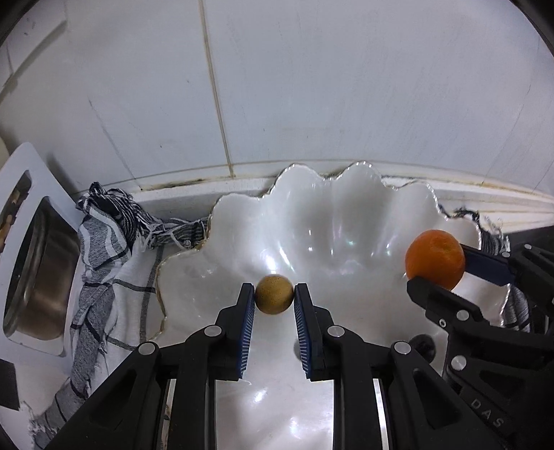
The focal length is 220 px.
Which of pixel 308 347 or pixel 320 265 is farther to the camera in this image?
pixel 320 265

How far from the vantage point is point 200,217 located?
0.748ft

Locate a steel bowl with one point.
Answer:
[36,273]

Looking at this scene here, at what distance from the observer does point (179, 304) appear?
0.126 m

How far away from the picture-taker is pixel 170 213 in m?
0.219

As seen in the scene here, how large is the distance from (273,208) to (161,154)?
11.7 centimetres

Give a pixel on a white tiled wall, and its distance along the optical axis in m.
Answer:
(312, 79), 0.135 m

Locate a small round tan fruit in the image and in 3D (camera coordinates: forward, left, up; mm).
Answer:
(275,294), at (111, 1, -36)

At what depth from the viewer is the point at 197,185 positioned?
0.209 metres

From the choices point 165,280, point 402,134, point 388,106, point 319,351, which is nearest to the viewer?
point 319,351

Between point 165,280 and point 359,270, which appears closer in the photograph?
point 165,280

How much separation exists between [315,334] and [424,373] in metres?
0.044

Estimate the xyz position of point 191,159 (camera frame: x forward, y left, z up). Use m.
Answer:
(0.188, 0.079, 0.062)

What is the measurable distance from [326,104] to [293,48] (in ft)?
0.175

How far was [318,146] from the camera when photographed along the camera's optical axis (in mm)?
187

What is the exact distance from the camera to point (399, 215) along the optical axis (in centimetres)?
18.7

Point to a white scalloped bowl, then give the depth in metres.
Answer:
[323,201], 0.187 metres

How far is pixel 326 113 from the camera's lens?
15.9 centimetres

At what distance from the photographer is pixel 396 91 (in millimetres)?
137

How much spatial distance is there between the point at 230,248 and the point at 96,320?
0.525ft

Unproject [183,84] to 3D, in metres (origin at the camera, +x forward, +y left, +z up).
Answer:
(0.128, 0.068, 0.104)
